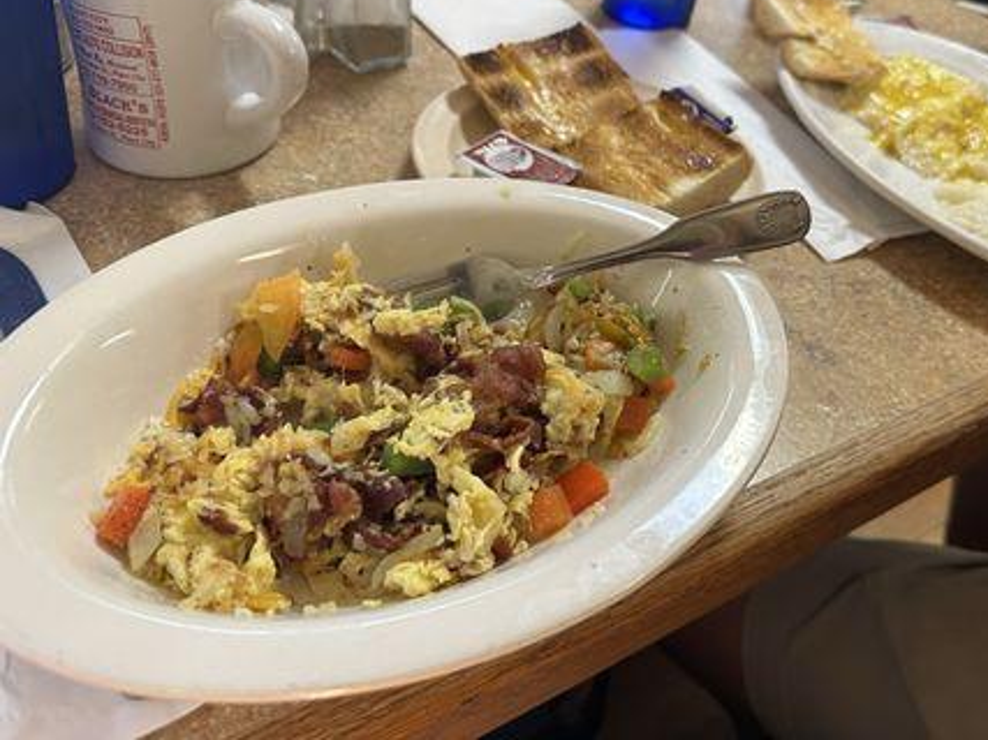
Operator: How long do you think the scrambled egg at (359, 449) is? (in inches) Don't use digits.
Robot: seven inches
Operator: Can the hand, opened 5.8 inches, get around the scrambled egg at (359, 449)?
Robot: yes
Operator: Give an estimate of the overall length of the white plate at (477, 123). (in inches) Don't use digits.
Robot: six inches
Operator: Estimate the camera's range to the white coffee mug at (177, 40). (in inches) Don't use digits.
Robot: twenty-two inches
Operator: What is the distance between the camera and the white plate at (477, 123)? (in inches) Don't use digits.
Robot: twenty-six inches
